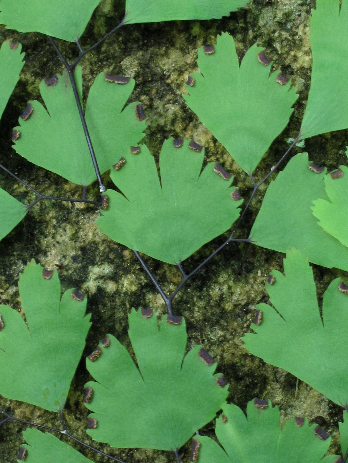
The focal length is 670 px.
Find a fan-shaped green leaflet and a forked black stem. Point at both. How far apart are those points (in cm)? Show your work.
Fan-shaped green leaflet: at (168, 205), depth ≈ 10.9 cm
Forked black stem: at (224, 244), depth ≈ 11.1 cm
Difference across the image ≈ 1.1 cm
Depth difference = 11.1 - 10.9 = 0.2 cm
Total distance = √(difference across the image² + depth difference²) = √(1.1² + 0.2²) = 1.1 cm
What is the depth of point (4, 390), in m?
0.110
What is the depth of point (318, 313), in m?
0.107
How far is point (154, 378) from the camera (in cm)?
10.6
